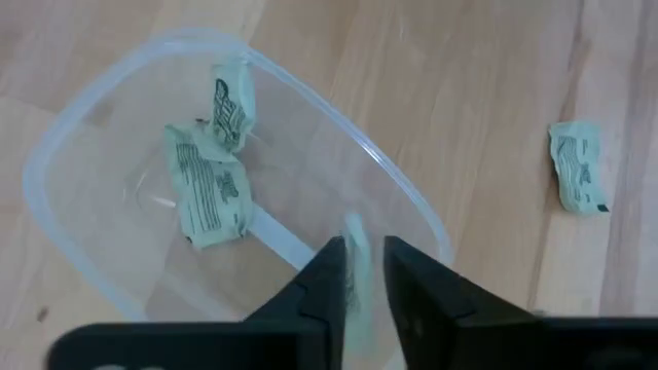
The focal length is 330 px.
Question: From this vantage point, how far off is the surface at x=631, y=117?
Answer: About 21.0 cm

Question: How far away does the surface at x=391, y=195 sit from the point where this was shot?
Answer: About 16.7 cm

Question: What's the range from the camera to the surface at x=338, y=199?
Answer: About 16.0 cm

